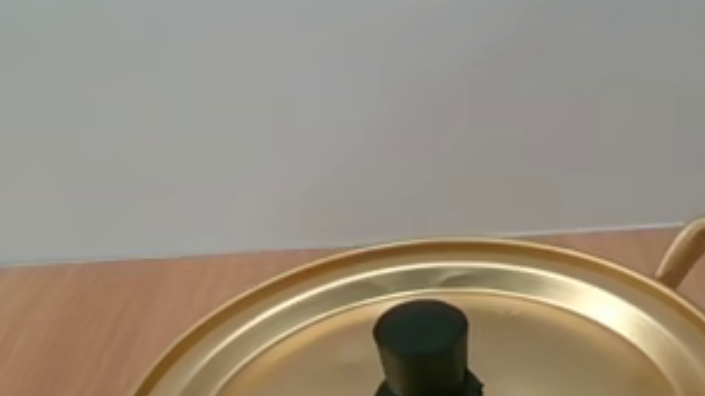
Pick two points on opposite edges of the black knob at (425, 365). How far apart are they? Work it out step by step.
True size ≈ 2.1 cm
Opposite edges: (382, 368), (467, 364)
Apparent size = √((467 - 382)² + (368 - 364)²) = 85 px
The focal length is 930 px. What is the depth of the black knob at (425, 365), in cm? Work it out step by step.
Depth = focal length × true size / apparent size = 930 × 2.1 / 85 = 23.0 cm
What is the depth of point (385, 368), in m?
0.227
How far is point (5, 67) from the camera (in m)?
0.394
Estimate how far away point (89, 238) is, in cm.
43.9
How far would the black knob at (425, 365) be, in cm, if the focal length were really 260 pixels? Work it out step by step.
Depth = focal length × true size / apparent size = 260 × 2.1 / 85 = 6.4 cm
